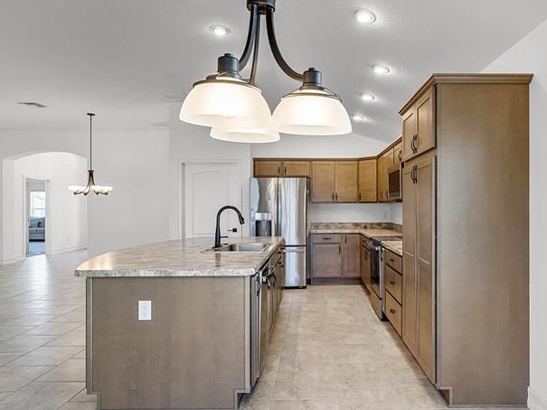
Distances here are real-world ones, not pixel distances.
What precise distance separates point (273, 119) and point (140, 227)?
7300 millimetres

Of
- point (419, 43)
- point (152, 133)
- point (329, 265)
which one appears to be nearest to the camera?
point (419, 43)

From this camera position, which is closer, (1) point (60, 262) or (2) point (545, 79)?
(2) point (545, 79)

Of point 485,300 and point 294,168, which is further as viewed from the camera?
point 294,168

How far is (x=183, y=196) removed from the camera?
631 cm

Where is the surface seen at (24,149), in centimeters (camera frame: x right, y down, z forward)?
(-495, -112, 865)

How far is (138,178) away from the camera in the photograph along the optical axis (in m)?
8.42

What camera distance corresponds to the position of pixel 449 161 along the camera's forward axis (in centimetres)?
239

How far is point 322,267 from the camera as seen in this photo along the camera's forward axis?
254 inches

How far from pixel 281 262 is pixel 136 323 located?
3.16m

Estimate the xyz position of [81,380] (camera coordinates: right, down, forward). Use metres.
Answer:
(-1.39, 1.30, 3.09)

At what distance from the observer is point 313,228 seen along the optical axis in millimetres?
6981

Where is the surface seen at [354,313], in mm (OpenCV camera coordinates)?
(1001, 1311, 4635)

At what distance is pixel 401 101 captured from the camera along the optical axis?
4.49m

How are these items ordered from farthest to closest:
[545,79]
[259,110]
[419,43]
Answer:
[419,43] > [545,79] > [259,110]

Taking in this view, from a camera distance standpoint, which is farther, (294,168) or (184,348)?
(294,168)

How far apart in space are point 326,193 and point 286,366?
3.98 m

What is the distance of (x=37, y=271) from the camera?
317 inches

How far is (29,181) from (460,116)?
10391 millimetres

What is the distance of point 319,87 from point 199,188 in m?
4.91

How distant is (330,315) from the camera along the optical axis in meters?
4.59

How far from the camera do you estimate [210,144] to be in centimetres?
627

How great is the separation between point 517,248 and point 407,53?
6.10 ft
